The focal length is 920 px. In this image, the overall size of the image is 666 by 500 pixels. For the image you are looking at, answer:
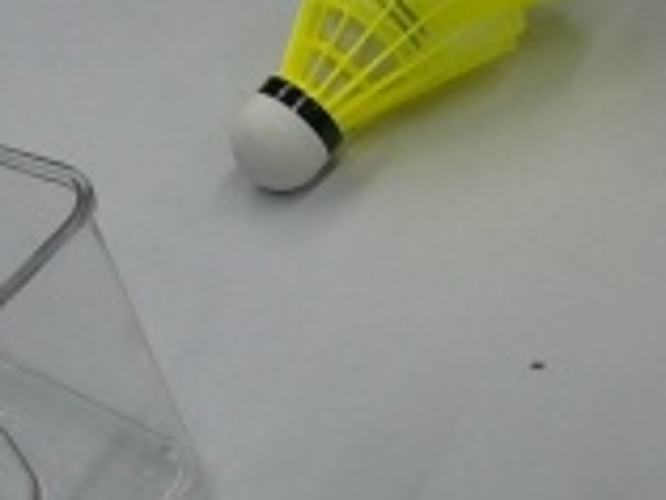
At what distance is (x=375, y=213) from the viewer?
9.57 inches

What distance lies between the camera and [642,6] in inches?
11.55

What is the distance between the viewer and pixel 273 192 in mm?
256

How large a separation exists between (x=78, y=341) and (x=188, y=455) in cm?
5.5

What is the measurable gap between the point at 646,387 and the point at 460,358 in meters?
0.039

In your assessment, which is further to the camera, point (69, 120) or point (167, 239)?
point (69, 120)

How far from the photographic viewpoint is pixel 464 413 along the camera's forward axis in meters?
0.192

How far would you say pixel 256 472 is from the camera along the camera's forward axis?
190 mm

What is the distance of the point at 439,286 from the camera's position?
0.724 feet

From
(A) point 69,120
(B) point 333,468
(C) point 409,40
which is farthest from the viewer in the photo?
(A) point 69,120

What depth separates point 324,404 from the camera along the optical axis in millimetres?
200

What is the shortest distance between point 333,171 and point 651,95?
9.0 centimetres

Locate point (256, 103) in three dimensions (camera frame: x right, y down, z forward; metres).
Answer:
(-0.020, -0.038, 0.243)

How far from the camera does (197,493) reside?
188mm

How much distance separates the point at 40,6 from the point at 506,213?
22.8 cm

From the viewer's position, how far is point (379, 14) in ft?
0.800

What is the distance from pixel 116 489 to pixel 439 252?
9.6cm

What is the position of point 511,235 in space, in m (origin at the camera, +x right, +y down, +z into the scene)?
(0.043, -0.003, 0.228)

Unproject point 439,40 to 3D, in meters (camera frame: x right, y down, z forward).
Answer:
(0.027, -0.055, 0.247)

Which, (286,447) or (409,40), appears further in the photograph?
(409,40)

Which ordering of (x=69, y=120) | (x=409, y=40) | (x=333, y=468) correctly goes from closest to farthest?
(x=333, y=468) < (x=409, y=40) < (x=69, y=120)

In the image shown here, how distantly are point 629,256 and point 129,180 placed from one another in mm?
142
